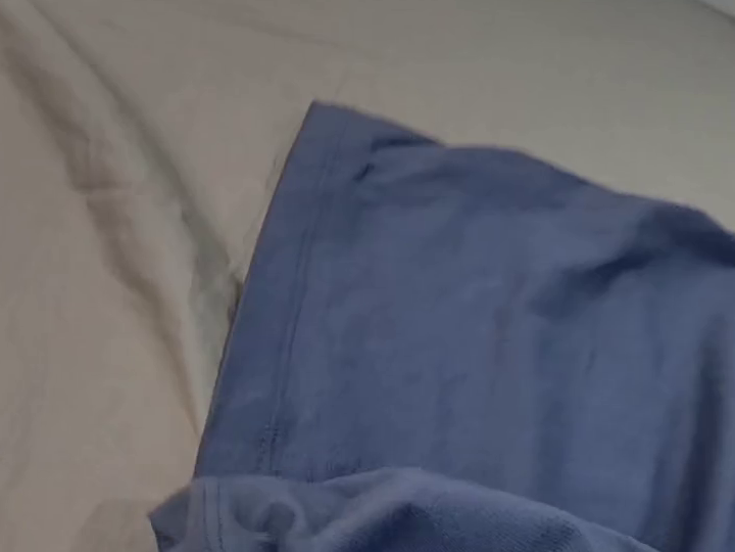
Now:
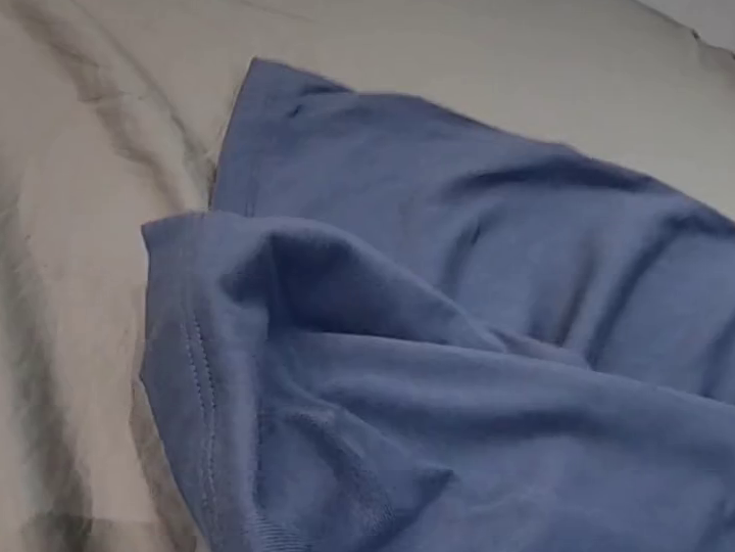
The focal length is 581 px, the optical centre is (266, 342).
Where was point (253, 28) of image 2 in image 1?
[301, 66]
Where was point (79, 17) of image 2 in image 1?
[82, 66]
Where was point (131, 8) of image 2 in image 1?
[148, 50]
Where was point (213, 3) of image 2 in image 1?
[250, 38]
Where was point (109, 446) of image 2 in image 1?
out of view
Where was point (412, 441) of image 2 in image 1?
out of view
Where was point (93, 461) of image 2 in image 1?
out of view
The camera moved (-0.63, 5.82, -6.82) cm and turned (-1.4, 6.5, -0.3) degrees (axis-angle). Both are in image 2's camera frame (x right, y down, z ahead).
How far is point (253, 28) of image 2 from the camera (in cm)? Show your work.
Match in image 1: (301, 66)
Lens distortion: too large to triangulate
Depth ≈ 37.0 cm
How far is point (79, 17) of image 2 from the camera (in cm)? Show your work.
Match in image 1: (82, 66)
Lens distortion: too large to triangulate
Depth ≈ 33.7 cm
